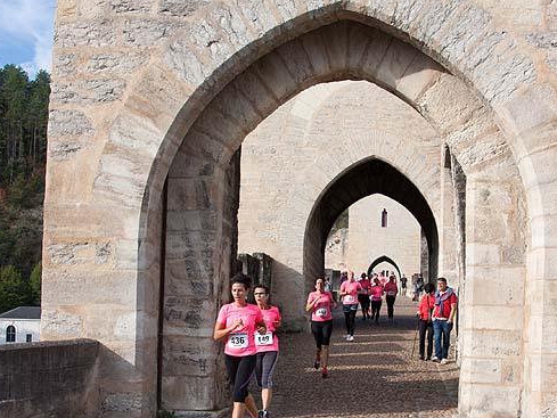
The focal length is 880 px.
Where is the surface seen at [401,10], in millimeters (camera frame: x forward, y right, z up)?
(6136, 856, 1378)

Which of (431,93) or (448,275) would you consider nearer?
(431,93)

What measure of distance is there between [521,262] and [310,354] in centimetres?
581

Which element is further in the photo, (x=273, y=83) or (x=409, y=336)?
(x=409, y=336)

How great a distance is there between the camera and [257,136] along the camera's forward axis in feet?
56.4

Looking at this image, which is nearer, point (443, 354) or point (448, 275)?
point (443, 354)

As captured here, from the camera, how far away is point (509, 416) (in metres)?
6.27

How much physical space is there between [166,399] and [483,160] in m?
3.00

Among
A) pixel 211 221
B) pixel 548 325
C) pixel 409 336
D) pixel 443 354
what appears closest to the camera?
pixel 548 325

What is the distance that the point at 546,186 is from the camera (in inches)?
230

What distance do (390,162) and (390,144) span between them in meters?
0.34

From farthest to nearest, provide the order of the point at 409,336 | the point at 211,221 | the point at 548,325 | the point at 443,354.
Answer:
1. the point at 409,336
2. the point at 443,354
3. the point at 211,221
4. the point at 548,325

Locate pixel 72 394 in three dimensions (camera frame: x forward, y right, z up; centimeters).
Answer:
(575, -134, -121)

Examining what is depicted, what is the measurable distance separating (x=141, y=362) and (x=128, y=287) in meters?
0.54

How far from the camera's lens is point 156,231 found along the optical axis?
262 inches

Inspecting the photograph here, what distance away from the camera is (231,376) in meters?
5.64

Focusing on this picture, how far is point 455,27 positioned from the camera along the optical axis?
605 cm

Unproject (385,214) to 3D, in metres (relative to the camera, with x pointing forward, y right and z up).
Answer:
(45.32, 5.52, -0.29)

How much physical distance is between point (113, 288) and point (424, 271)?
28032 millimetres

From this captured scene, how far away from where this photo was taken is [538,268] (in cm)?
589

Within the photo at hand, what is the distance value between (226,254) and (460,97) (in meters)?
2.33

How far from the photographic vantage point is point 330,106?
16.9 meters

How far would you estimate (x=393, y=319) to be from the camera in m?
21.3
